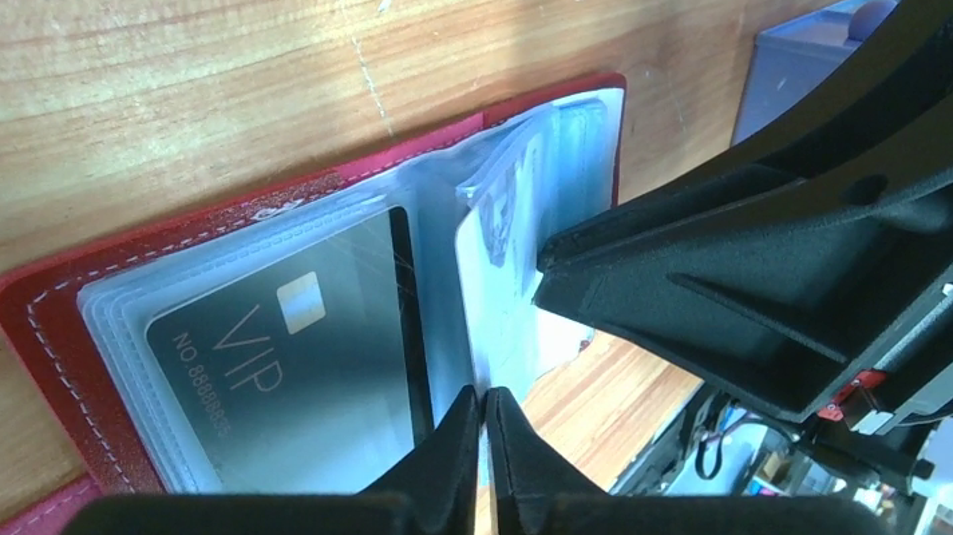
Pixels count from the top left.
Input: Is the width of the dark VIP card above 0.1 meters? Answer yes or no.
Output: No.
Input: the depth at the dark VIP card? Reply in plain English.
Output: The distance between the camera and the dark VIP card comes out to 0.116 meters.
